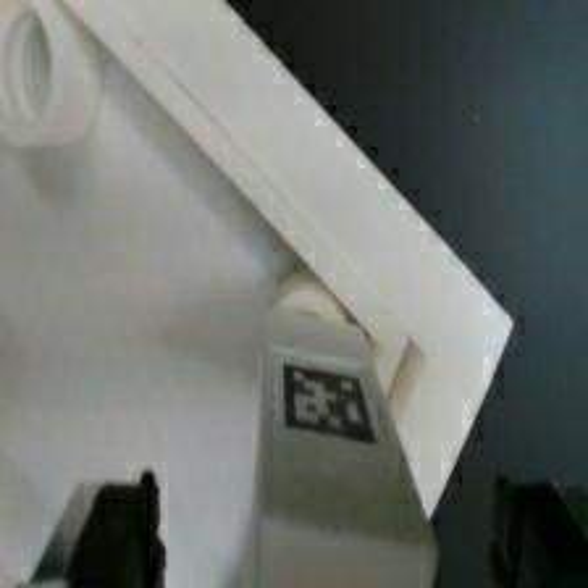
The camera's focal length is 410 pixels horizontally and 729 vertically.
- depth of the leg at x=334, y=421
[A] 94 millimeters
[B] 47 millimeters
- [A]
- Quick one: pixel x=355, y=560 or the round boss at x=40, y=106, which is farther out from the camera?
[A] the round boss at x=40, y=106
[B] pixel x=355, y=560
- [A]
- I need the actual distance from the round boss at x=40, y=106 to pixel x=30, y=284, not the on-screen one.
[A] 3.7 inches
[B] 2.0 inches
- [B]
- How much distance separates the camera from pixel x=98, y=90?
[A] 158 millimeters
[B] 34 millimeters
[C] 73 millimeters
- [A]
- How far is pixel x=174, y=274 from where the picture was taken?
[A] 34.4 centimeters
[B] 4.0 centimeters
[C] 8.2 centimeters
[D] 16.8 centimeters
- [D]
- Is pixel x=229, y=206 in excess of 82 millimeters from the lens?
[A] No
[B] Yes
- [B]
